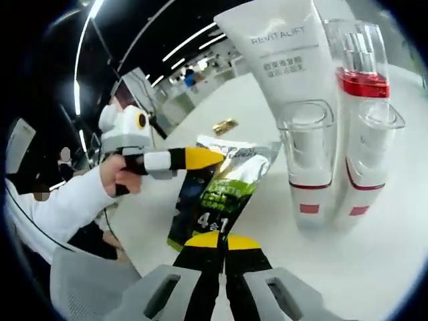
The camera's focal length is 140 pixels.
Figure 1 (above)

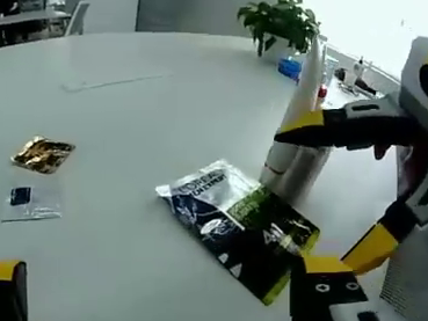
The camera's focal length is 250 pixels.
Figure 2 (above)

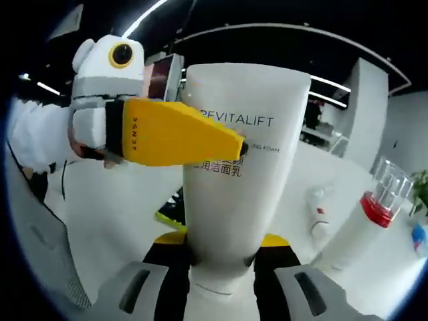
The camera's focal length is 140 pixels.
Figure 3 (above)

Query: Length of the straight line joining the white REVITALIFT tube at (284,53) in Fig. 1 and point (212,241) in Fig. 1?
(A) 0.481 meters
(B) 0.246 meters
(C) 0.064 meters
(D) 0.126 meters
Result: D
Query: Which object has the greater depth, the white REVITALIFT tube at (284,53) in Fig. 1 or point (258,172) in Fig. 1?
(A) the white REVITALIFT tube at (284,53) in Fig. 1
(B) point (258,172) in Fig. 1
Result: B
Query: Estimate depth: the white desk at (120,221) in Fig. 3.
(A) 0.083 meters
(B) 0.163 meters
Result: B
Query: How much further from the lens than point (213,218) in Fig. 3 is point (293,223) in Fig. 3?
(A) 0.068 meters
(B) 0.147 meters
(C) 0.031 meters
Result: B
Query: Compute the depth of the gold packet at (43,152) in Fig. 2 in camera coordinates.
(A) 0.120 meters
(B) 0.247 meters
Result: B
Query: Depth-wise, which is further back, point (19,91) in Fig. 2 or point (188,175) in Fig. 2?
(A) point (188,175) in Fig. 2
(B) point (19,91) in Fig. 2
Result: B
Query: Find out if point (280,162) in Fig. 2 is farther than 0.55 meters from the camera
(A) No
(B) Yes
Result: A
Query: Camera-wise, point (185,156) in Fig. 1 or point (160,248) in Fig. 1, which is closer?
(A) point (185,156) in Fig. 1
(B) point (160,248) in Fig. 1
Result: A
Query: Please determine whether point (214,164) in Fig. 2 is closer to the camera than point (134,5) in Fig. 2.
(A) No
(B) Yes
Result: B
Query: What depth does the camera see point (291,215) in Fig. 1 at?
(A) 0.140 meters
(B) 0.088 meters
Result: A
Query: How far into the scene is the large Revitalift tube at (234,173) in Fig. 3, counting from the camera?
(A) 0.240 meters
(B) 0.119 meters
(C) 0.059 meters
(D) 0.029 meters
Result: C
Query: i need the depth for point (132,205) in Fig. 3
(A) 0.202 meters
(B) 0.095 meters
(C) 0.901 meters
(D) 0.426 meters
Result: A
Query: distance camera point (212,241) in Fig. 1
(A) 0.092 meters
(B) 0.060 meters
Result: A
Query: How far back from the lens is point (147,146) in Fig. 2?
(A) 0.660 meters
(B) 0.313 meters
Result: B
